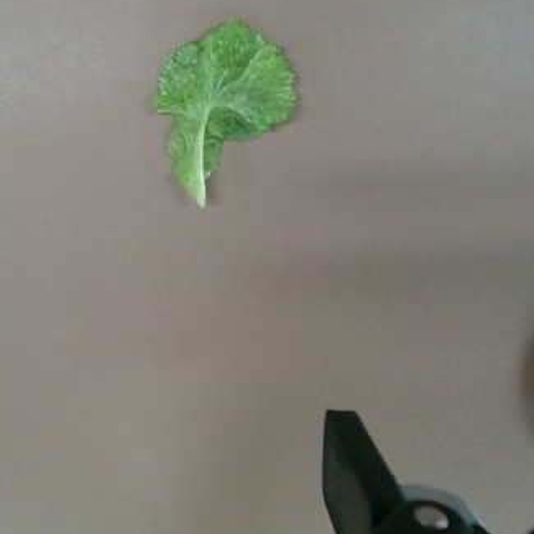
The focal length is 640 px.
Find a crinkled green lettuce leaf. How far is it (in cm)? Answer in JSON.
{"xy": [227, 84], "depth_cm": 59.9}
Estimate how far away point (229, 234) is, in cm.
63.3
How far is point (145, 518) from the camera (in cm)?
68.7
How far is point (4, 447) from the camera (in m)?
0.683
